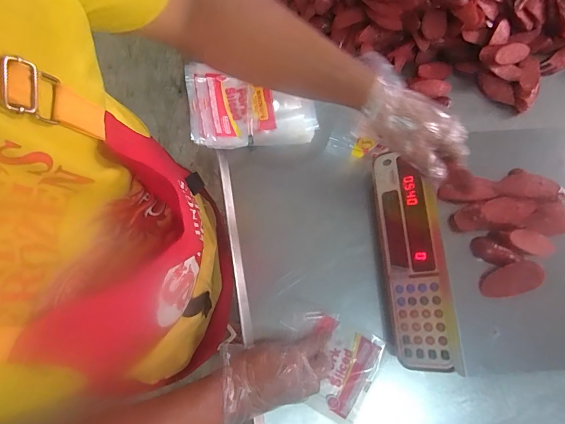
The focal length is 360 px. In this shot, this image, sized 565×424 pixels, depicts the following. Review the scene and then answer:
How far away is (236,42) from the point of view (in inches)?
16.91

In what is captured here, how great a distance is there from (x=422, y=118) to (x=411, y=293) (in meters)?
0.264

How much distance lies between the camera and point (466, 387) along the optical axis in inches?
26.22

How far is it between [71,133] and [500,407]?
2.485ft

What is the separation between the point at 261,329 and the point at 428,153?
0.383 metres

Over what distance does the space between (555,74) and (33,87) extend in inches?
33.67

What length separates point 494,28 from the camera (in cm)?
65.7

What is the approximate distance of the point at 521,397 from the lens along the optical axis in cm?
61.6

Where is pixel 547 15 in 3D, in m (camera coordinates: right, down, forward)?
(0.493, -0.367, 0.665)

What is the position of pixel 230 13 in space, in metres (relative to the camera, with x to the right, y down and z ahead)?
(-0.060, -0.230, 0.414)

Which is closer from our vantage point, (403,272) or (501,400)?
(403,272)

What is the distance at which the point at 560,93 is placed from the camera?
0.696 meters

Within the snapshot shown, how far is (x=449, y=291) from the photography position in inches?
20.61

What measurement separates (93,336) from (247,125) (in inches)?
17.74

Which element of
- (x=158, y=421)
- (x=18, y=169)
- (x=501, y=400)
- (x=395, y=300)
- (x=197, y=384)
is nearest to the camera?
(x=18, y=169)

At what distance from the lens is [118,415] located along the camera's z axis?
420mm

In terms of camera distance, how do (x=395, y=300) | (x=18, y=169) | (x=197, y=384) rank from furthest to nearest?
1. (x=395, y=300)
2. (x=197, y=384)
3. (x=18, y=169)

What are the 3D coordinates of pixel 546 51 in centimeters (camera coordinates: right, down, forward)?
(50.8, -30.9, 68.7)

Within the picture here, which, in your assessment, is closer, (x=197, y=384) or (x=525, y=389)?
(x=197, y=384)

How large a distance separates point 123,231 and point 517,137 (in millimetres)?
597

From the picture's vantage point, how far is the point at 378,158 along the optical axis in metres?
0.613

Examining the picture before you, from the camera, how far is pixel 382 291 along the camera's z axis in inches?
23.50

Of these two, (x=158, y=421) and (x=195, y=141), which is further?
(x=195, y=141)
